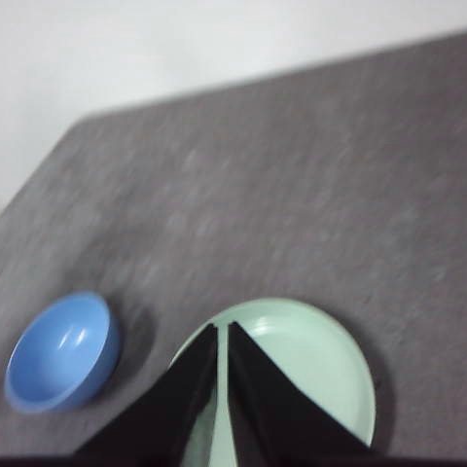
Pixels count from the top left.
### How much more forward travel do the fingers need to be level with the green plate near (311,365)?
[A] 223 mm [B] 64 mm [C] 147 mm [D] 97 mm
[A]

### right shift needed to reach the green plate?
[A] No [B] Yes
[B]

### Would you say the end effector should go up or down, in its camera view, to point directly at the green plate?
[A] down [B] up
[A]

